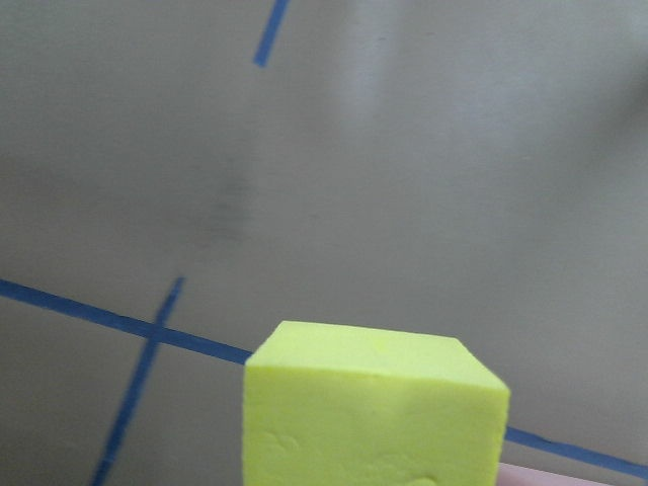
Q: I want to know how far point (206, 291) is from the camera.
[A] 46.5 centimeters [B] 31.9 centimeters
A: B
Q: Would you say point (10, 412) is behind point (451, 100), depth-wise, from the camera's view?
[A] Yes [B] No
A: B
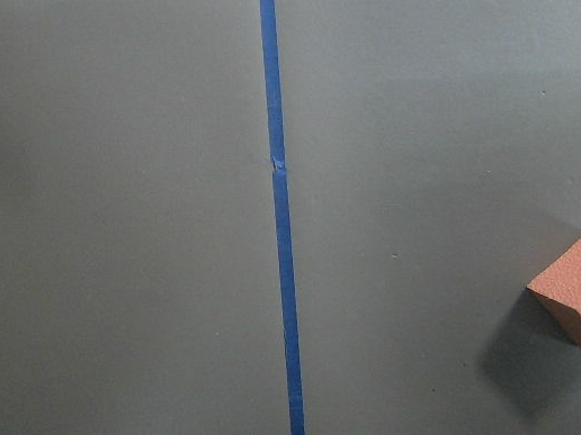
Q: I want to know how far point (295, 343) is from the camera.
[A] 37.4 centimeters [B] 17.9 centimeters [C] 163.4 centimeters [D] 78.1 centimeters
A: A
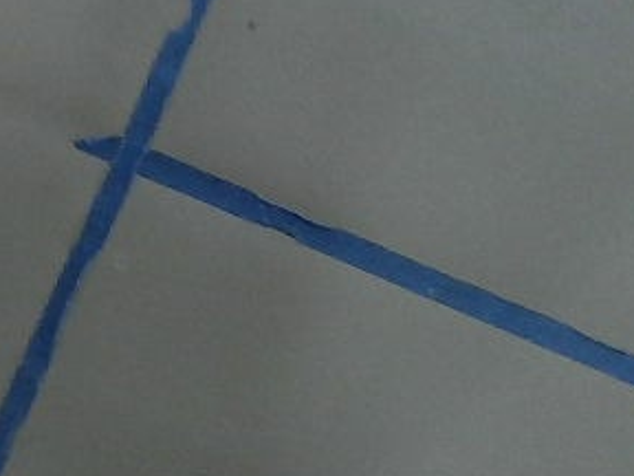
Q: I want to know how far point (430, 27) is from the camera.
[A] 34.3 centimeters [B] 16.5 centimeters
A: A
